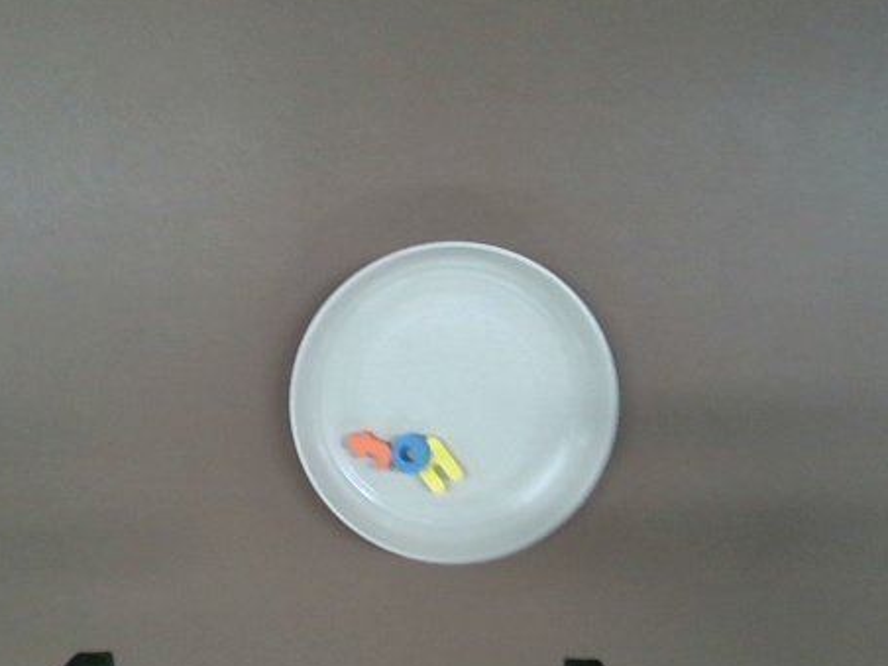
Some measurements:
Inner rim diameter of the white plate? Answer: About 18.8 cm
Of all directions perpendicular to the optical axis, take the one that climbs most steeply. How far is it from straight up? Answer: About 85°
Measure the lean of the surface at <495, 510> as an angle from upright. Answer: About 70°
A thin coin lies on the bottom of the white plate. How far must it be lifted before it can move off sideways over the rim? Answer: About 1.8 cm
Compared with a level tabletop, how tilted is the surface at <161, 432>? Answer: About 0°
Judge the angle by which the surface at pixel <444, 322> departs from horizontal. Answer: About 2°
